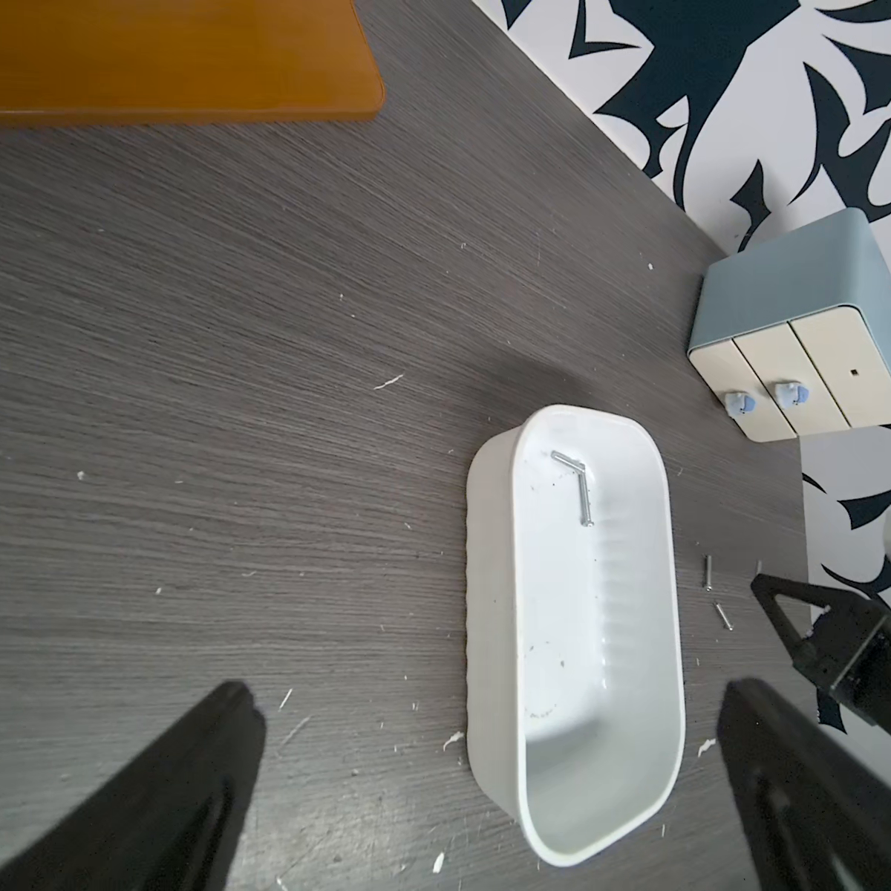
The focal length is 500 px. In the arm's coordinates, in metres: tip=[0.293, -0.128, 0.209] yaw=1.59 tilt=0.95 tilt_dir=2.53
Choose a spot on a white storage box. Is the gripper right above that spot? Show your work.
White storage box: pixel (575, 635)
Where the gripper would land: (221, 625)
Offset right in the image: about 0.251 m
Offset up in the image: about -0.022 m
Image right, in the arm's axes = (cos(yaw), sin(yaw)) = (cos(1.59), sin(1.59)) = (-0.019, 1.000)
Image up, in the arm's axes = (-sin(yaw), cos(yaw)) = (-1.000, -0.019)
Move = offset right * image right + offset up * image up = 0.251 * (-0.019, 1.000) + (-0.022) * (-1.000, -0.019) = (0.017, 0.251) m
New position = tip + move = (0.293, -0.128) + (0.017, 0.251) = (0.310, 0.123) m
Length of the move = sqrt(0.017^2 + 0.251^2) = 0.252 m
Lined up (within 0.02 m)? 0.252 >= 0.02, so no
